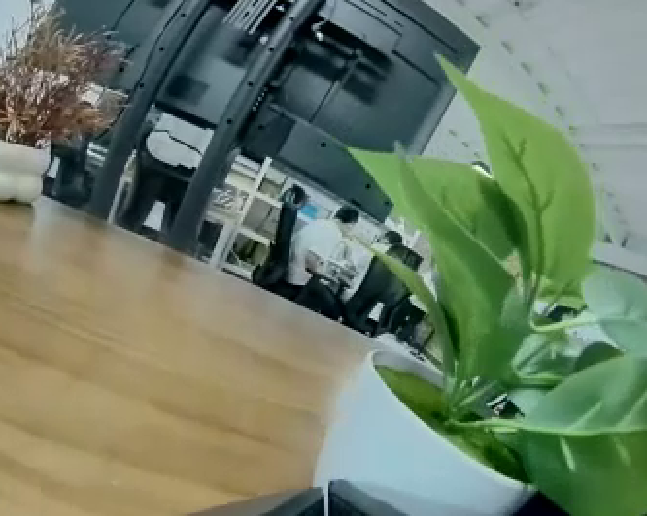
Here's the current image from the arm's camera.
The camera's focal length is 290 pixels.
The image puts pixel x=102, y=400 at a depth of 115 mm.
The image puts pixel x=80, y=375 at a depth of 122 mm.
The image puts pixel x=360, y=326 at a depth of 2479 mm.
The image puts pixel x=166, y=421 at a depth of 123 mm.
